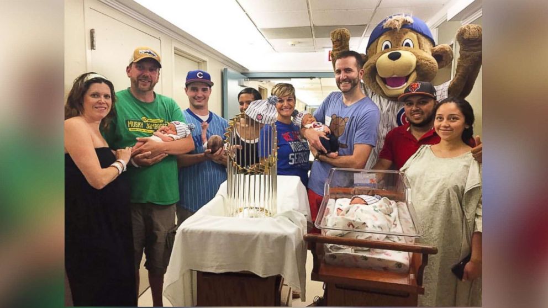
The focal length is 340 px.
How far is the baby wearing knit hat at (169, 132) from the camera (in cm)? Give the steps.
Edge pixels: (149, 138), (194, 125)
True span ≈ 20.7 cm
Apparent span = √((194 - 149)² + (138 - 125)²) = 47 px
Distance = focal length × true span / apparent span = 340 × 20.7 / 47 = 149.7 cm
